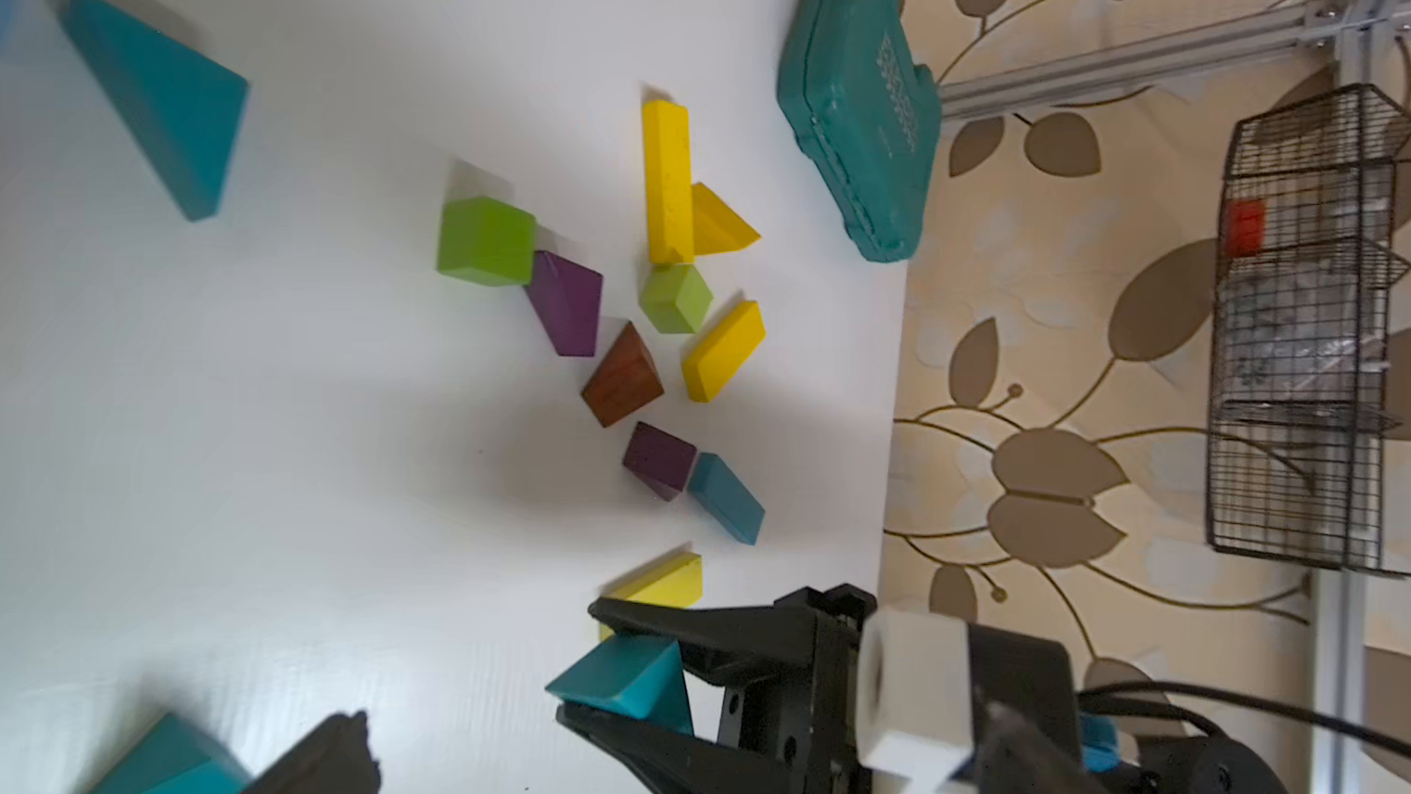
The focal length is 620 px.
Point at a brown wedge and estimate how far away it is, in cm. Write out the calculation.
Pixel: (623, 377)
Edge pixels: (581, 396), (650, 355)
Size in pixels = √((650 − 581)² + (396 − 355)²) = 80 px
True size ≈ 4.4 cm
Depth = focal length × true size ÷ size in pixels = 620 × 4.4 ÷ 80 = 34.1 cm
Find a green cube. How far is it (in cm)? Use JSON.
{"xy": [485, 243], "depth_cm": 26.0}
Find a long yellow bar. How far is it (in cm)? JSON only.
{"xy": [667, 180], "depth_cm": 37.7}
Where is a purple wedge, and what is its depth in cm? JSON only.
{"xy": [566, 305], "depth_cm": 30.3}
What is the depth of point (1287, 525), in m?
0.573
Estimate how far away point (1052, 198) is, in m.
0.752
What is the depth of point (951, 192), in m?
0.825
